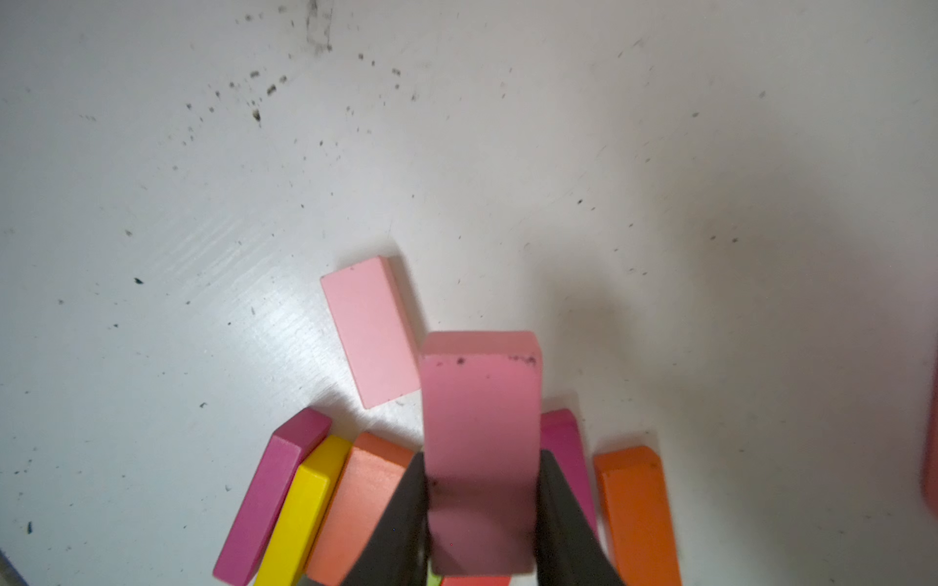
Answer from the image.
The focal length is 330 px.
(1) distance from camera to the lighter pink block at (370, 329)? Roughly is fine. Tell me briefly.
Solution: About 148 mm.
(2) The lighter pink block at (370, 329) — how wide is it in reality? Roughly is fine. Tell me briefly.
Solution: roughly 30 mm
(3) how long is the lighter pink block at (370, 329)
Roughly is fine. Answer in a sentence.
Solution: It's 60 mm long.
